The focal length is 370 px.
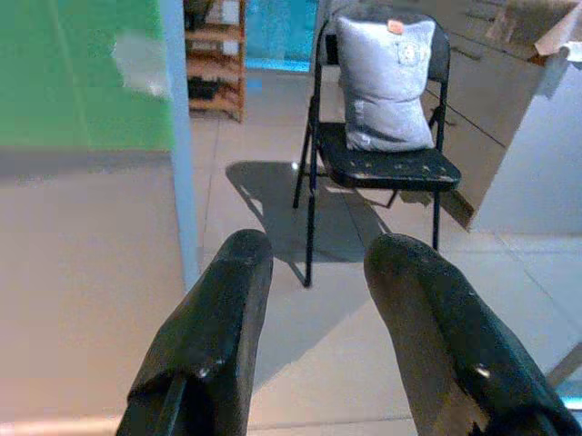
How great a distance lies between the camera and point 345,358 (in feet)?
2.85

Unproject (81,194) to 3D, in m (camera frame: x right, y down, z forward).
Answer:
(-0.205, -0.023, 0.359)

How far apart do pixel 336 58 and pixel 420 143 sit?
1.039 ft

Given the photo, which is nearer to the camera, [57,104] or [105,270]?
[57,104]

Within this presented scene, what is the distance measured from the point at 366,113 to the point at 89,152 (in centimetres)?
75.1

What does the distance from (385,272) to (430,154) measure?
0.99 meters

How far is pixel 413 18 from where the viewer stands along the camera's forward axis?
3.207 ft

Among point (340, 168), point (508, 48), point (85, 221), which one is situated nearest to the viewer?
point (85, 221)

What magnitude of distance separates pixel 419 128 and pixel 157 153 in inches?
32.16

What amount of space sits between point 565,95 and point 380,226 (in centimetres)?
65.9

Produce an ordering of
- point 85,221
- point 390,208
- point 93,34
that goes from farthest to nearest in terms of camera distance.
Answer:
point 390,208
point 85,221
point 93,34

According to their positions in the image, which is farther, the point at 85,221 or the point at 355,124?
the point at 355,124

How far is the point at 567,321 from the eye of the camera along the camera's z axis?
3.390ft

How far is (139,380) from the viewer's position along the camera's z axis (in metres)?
0.06

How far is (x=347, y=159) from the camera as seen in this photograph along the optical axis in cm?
93.4

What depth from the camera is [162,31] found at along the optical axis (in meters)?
0.27

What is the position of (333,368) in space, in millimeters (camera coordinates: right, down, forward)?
(91, 343, 850)

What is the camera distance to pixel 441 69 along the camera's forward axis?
1.04m

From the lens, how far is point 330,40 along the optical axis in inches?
38.28

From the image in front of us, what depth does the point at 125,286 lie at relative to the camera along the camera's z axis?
1.444 ft

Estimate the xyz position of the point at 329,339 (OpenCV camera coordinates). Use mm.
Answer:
(88, 294, 906)

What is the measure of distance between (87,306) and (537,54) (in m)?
1.24

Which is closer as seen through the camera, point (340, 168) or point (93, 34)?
point (93, 34)
